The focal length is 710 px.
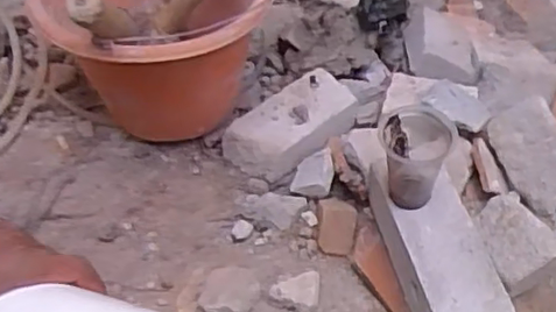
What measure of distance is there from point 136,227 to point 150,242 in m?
0.024

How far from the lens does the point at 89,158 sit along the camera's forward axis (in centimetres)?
83.9

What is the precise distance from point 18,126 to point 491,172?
0.555m

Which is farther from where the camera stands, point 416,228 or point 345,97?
point 345,97

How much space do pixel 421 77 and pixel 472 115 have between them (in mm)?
93

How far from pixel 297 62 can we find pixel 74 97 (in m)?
0.281

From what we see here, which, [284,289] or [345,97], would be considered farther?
[345,97]

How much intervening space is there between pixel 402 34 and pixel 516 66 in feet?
0.491

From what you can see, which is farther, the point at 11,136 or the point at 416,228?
the point at 11,136

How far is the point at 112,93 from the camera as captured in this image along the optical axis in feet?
2.889

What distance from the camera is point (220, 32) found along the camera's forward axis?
687 millimetres

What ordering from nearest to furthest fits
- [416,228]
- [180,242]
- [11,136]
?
1. [416,228]
2. [180,242]
3. [11,136]

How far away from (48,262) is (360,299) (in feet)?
1.137

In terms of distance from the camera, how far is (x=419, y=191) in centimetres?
69.8

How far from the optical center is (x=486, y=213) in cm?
75.6

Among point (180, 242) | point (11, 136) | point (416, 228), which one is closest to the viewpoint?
point (416, 228)

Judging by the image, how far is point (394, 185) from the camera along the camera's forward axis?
70.9cm

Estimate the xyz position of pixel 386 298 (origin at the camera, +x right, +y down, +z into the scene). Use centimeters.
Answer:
(11.3, 14.9, 72.7)

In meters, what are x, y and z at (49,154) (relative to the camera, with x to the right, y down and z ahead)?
(-0.266, -0.002, 0.844)

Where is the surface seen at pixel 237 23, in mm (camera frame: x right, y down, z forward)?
(-39, -128, 693)

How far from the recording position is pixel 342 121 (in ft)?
2.736

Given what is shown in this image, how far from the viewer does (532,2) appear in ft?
3.719

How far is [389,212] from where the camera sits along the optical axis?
2.333 ft
